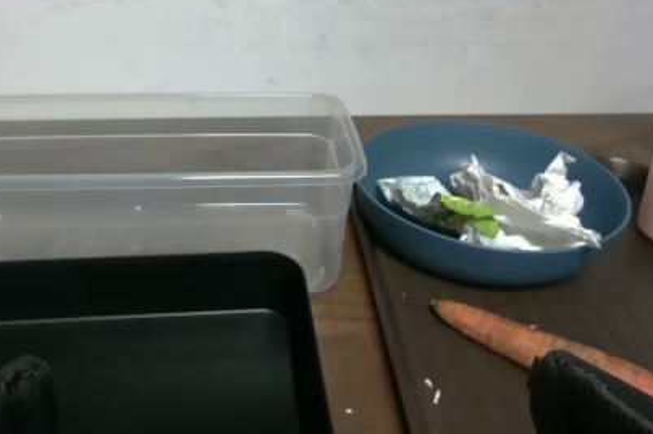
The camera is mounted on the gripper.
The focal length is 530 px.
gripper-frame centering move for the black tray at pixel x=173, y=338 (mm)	left 70, then down 146
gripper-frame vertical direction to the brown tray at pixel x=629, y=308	down
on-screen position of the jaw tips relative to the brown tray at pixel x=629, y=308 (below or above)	below
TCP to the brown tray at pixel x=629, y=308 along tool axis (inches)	8.2
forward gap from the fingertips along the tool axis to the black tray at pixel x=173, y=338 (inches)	7.0
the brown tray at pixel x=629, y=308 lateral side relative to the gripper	right
